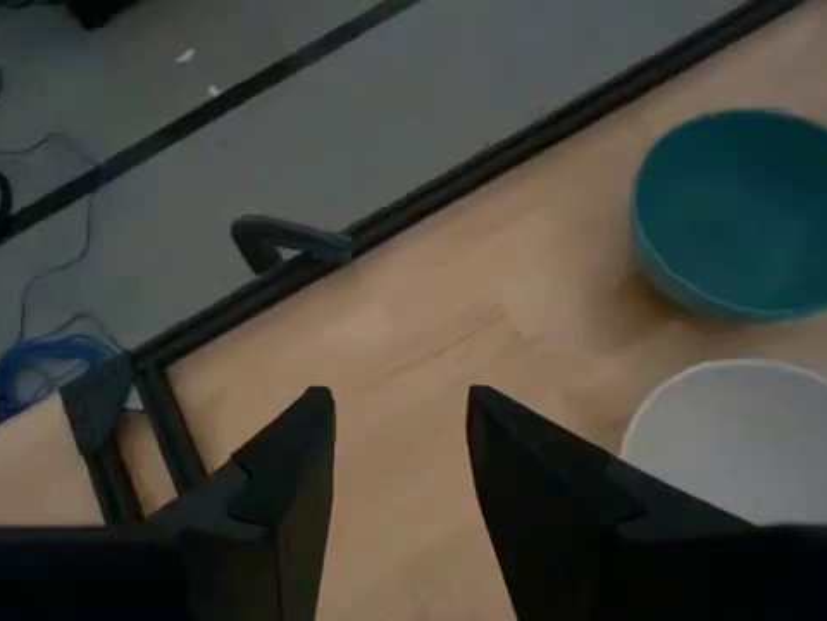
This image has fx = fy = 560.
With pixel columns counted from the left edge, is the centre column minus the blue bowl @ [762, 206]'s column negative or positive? negative
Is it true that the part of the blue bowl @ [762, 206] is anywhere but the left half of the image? yes
